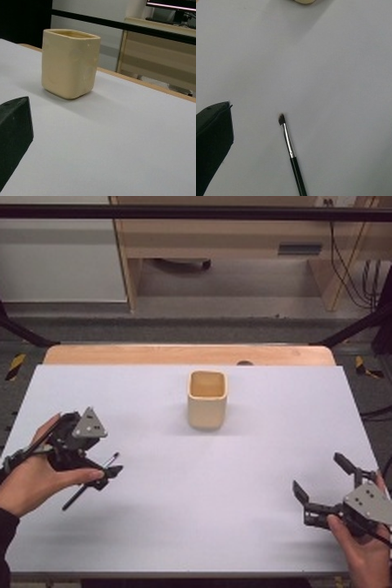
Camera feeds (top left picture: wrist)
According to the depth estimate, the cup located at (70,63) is 303 mm from the camera.
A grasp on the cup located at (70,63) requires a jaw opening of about 99 mm.
